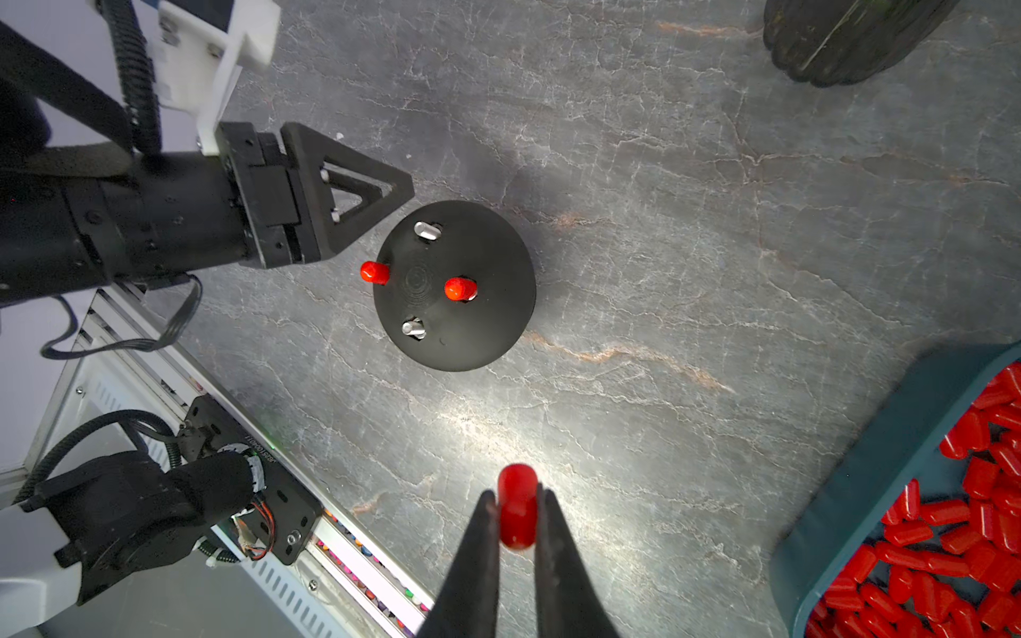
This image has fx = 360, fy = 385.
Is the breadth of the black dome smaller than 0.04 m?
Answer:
no
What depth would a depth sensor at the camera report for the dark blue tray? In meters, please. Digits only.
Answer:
0.228
